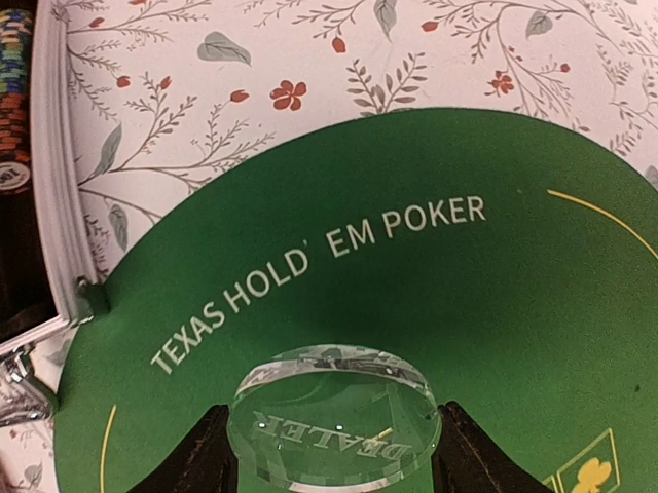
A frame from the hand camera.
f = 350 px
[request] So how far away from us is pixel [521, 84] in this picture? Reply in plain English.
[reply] Pixel [521, 84] appears at a camera distance of 151mm.
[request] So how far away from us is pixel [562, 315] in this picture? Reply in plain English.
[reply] The distance between the lens and pixel [562, 315] is 142mm.
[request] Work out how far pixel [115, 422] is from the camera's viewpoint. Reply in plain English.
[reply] From the lens, pixel [115, 422] is about 137mm away.
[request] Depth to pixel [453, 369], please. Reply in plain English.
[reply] The camera is separated from pixel [453, 369] by 140mm.
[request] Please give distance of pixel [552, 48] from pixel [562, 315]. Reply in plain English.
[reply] The vector from pixel [552, 48] to pixel [562, 315] has a length of 150mm.
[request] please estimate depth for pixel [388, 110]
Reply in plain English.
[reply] The z-distance from the camera to pixel [388, 110] is 149mm.
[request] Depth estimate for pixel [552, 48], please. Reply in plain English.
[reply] The image puts pixel [552, 48] at a depth of 153mm.
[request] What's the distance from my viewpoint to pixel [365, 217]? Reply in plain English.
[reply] Measured from the camera, pixel [365, 217] is 144mm away.
